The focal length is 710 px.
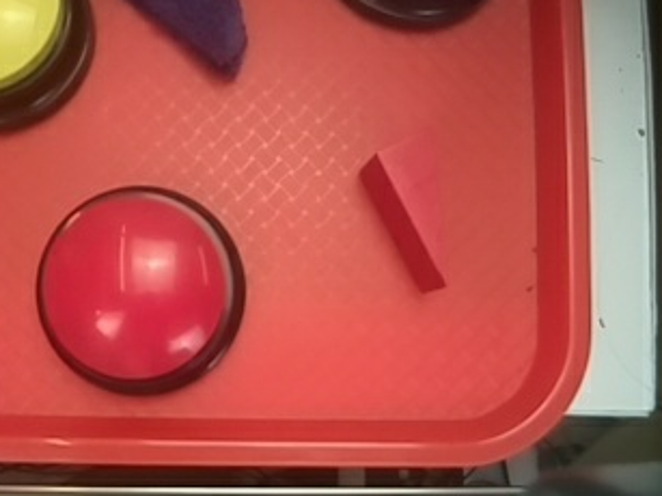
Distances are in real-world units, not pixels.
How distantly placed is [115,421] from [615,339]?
0.23m

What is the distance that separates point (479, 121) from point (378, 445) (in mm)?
152

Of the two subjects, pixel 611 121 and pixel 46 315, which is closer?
pixel 46 315

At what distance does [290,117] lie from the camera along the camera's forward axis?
32.5cm

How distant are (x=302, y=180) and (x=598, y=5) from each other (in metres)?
0.17

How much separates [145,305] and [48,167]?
86mm

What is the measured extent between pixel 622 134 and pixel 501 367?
4.93 inches

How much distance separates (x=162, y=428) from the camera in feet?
0.95

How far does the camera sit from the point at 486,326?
322 millimetres

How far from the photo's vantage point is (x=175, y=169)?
0.31 metres

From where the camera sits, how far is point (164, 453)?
11.16 inches

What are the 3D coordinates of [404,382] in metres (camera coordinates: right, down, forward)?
(0.033, 0.058, 0.313)

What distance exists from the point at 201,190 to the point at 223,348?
0.232 feet

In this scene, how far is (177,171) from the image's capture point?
31.3cm

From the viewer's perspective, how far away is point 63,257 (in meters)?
0.27

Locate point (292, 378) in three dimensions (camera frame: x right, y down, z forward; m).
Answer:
(-0.016, 0.056, 0.306)

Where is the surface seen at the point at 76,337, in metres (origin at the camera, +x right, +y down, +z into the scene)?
(-0.098, 0.034, 0.267)

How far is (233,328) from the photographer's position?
0.970 feet

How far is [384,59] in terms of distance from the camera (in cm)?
33.6

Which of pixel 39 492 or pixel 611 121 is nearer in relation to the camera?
pixel 39 492
